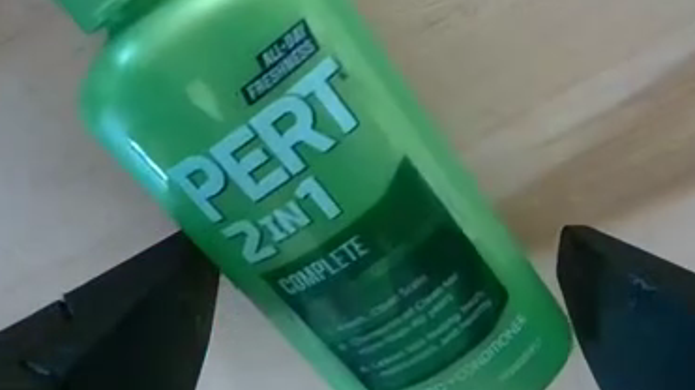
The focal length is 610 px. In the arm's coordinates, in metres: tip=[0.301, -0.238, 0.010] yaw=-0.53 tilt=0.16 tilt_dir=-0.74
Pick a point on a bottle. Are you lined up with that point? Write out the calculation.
Bottle: pixel (250, 107)
Spot straight below the gripper: (387, 253)
Error right in the picture ≈ -0.023 m
Error up in the picture ≈ 0.036 m
Picture right, in the arm's axes = (cos(yaw), sin(yaw)) = (cos(-0.53), sin(-0.53)) = (0.863, -0.506)
Picture up, in the arm's axes = (-sin(yaw), cos(yaw)) = (0.506, 0.863)
Move = error right × picture right + error up × picture up = -0.023 × (0.863, -0.506) + 0.036 × (0.506, 0.863) = (-0.002, 0.043) m
Goal = tip + move = (0.301, -0.238) + (-0.002, 0.043) = (0.299, -0.195) m
Length of the move = √((-0.002)² + 0.043²) = 0.043 m
Lined up (within 0.02 m)? 0.043 ≥ 0.02, so no
